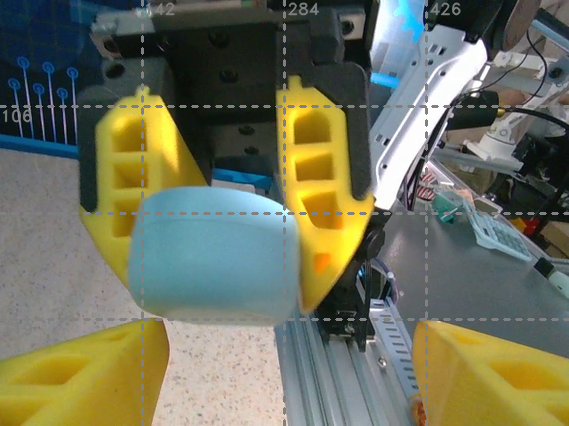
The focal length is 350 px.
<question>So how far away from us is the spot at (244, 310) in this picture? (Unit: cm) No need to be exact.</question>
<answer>about 7 cm</answer>
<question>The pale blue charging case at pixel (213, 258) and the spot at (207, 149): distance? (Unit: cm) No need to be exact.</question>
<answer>about 9 cm</answer>
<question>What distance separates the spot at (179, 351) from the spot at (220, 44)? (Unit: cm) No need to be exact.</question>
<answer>about 32 cm</answer>
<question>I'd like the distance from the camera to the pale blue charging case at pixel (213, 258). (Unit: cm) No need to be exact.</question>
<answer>about 7 cm</answer>
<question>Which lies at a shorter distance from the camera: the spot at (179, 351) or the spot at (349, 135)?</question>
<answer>the spot at (349, 135)</answer>
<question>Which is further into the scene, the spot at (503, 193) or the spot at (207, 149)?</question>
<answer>the spot at (503, 193)</answer>
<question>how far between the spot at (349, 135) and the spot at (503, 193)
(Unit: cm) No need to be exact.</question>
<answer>about 370 cm</answer>
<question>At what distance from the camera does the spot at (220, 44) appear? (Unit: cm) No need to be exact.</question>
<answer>about 11 cm</answer>
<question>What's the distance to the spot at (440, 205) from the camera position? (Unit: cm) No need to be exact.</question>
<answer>about 77 cm</answer>
